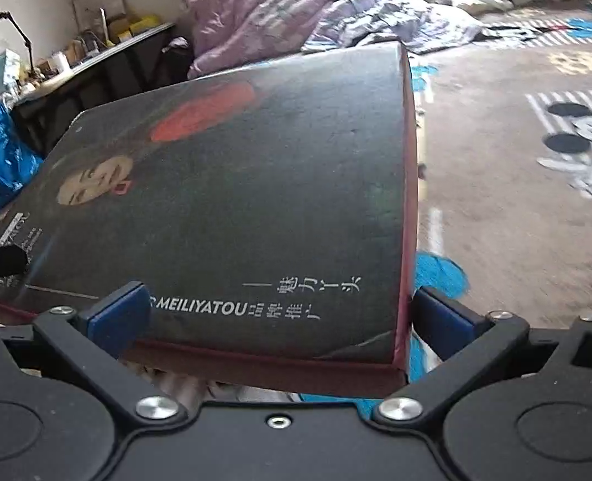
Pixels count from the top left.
1. Is pixel (27,76) further away from the camera than pixel (436,86)?
A) No
B) Yes
B
2. how far between pixel (491,206) and pixel (441,376)
A) 370 mm
B) 528 mm
C) 753 mm
A
3. What is the depth value of pixel (491,206)?
A) 391 mm
B) 778 mm
A
4. Please give distance of pixel (436,86) from pixel (27,76).
A) 1929 mm
B) 1067 mm
A
5. Between pixel (361,62) and pixel (139,312), which is at greater depth?
A) pixel (139,312)
B) pixel (361,62)
B
6. I want to know how far pixel (282,43) is from the camera.
A) 468 mm
B) 755 mm
C) 1960 mm
D) 1216 mm
D
